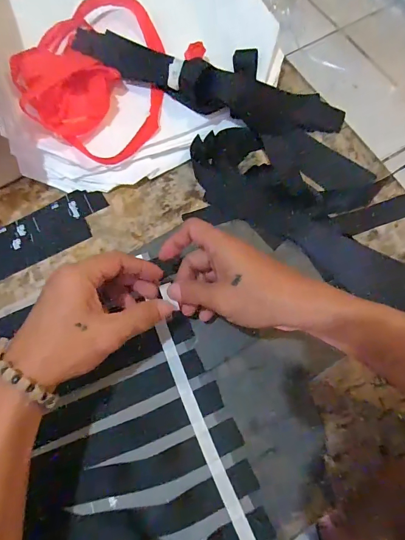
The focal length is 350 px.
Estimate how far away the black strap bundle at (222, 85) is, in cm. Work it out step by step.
Endpoints: (72, 42), (342, 123)
Actual size ≈ 34.0 cm
Size in the image = sqrt((342 - 72)^2 + (123 - 42)^2) = 282 px
Distance from the camera = focal length * actual size / size in the image = 350 * 34.0 / 282 = 42.2 cm
